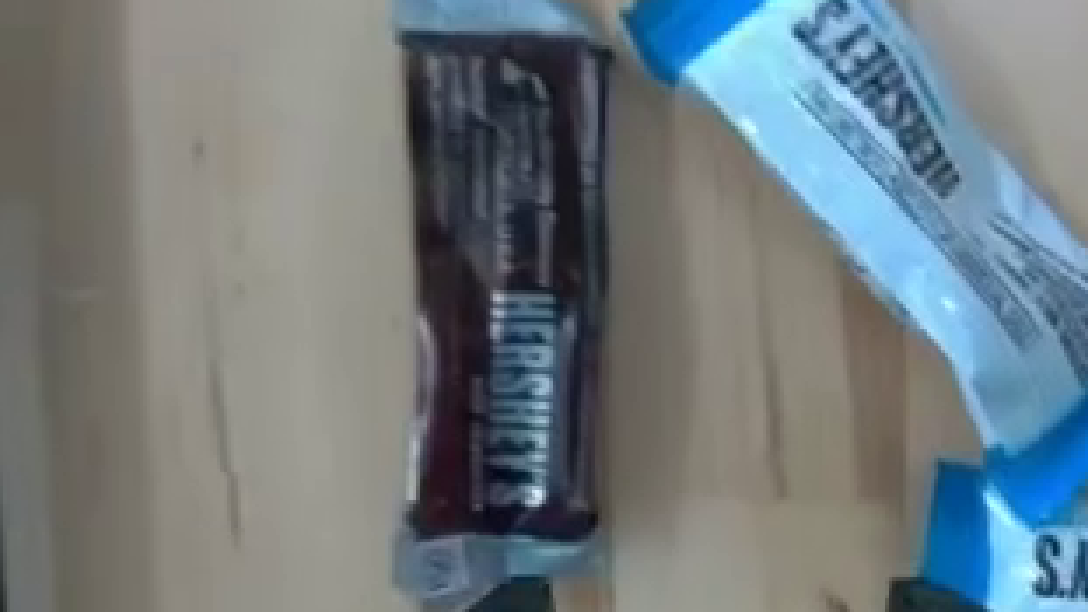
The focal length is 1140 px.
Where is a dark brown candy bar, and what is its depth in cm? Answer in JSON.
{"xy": [502, 292], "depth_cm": 15.6}
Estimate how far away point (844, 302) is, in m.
0.165
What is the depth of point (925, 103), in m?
0.149
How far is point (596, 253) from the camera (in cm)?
15.8
